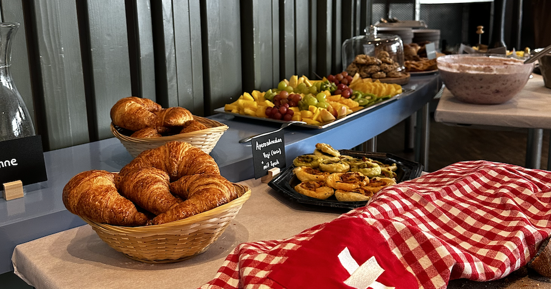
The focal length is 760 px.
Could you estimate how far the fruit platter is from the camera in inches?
Its depth is about 69.3 inches.

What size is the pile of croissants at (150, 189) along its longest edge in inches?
Approximately 9.4 inches.

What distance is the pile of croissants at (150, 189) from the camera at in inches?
The pile of croissants at (150, 189) sits about 42.5 inches away.

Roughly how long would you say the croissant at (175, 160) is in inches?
Looks like 5.5 inches.

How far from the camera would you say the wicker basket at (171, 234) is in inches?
41.1 inches or so.

